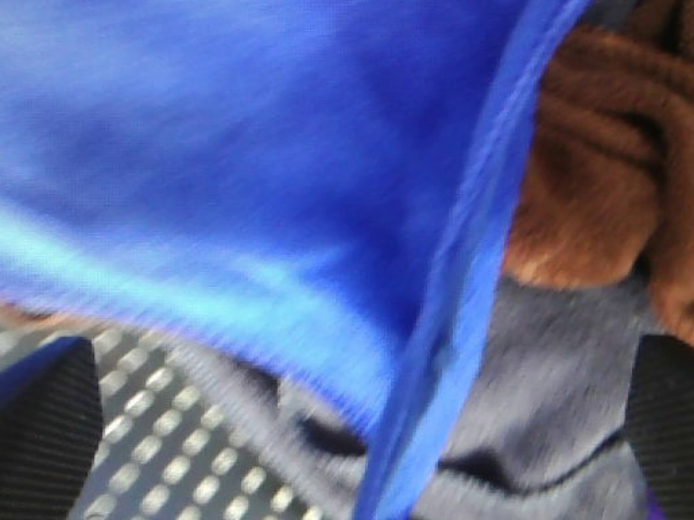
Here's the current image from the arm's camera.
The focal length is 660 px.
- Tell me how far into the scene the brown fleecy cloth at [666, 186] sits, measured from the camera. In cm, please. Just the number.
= 14.1
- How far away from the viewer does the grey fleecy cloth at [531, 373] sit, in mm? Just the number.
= 162
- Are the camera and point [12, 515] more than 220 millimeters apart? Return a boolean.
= False
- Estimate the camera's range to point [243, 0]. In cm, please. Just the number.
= 15.0
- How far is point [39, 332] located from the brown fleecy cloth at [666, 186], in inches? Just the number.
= 6.7
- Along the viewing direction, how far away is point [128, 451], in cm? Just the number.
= 19.0
